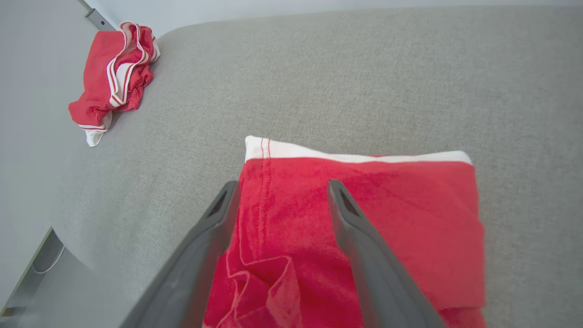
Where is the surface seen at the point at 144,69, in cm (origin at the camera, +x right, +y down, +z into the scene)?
(-25.8, -16.3, 38.5)

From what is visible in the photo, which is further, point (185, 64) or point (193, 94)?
point (185, 64)

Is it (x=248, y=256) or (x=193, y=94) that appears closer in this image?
(x=248, y=256)

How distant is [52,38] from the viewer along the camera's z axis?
2.100 feet

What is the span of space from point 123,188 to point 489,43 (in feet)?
1.524

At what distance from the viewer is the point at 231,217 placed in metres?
0.089

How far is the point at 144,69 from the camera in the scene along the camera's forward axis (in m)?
0.387

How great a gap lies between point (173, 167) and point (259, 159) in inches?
6.71

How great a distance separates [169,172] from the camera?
0.894 ft

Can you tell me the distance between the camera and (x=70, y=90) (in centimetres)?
71.5

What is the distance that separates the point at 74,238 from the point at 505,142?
0.527m

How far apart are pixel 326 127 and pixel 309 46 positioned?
0.136 m

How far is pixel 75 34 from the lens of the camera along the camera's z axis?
0.687 m

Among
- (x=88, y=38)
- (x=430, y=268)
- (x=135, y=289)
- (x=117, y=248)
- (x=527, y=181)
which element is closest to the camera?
(x=430, y=268)

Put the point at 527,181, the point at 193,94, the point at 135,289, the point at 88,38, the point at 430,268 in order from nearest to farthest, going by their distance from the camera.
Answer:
1. the point at 430,268
2. the point at 527,181
3. the point at 135,289
4. the point at 193,94
5. the point at 88,38

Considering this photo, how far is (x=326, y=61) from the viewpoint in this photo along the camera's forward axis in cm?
26.6

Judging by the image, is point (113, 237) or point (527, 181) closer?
point (527, 181)

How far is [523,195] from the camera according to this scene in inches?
6.03

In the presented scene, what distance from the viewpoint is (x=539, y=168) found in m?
0.157

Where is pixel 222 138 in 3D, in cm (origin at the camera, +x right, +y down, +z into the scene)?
(-8.0, -2.8, 26.3)

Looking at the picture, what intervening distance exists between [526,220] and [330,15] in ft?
1.091

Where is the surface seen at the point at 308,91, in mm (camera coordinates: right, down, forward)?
(20, -81, 252)

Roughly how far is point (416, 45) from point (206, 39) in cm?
33.8
